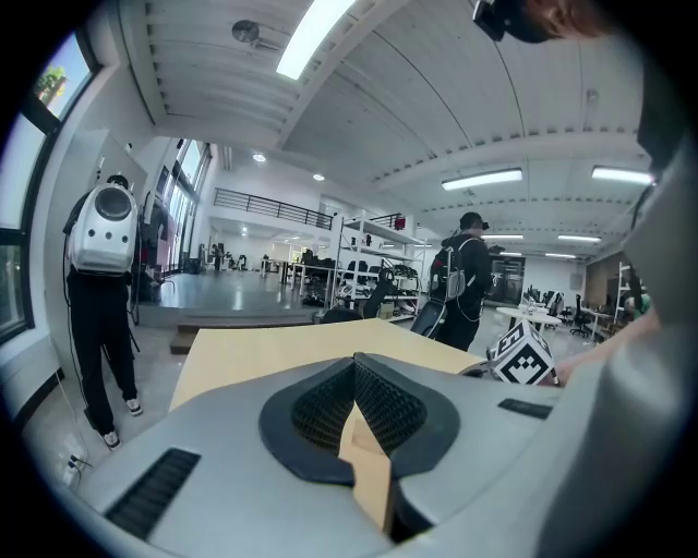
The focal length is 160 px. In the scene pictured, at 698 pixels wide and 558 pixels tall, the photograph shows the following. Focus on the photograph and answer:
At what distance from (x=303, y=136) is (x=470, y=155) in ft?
7.35

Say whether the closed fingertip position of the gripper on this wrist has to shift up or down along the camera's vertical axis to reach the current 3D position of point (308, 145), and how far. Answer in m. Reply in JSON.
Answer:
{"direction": "up", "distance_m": 2.005}

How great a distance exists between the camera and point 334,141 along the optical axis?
190.3cm

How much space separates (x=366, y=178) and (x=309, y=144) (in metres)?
1.26

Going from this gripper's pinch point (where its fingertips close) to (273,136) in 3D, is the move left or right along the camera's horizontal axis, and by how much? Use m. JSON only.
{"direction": "left", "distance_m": 1.043}

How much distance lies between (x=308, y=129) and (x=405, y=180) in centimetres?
167.9

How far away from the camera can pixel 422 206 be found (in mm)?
3618

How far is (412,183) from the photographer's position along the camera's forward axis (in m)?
2.73

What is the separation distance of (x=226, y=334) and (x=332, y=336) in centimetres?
43.9

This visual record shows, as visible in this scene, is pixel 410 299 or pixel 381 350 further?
pixel 410 299

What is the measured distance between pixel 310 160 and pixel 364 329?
255.1 cm

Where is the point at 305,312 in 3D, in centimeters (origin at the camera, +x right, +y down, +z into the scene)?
(-67.4, 54.6, 246.2)

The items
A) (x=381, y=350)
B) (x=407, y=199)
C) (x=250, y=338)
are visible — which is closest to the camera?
(x=250, y=338)

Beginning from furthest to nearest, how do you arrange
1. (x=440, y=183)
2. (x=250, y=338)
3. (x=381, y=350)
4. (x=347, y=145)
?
1. (x=440, y=183)
2. (x=347, y=145)
3. (x=381, y=350)
4. (x=250, y=338)

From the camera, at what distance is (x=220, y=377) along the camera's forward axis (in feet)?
1.03

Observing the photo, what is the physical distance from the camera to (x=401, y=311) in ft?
10.99

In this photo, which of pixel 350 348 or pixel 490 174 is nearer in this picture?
pixel 350 348

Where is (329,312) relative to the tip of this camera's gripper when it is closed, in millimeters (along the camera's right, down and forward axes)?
(-232, 350, 1731)

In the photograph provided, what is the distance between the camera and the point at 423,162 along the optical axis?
208.0cm

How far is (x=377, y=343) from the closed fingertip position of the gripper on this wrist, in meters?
0.65

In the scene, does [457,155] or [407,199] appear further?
[407,199]

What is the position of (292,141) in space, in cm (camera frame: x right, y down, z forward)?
(-81.8, -196.6, 190.7)

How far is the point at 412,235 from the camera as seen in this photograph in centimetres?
383.5

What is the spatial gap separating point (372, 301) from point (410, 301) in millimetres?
2234

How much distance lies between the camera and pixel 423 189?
112.02 inches

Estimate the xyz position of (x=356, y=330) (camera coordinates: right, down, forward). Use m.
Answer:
(0.033, 0.276, 0.818)

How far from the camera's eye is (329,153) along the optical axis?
2.19 meters
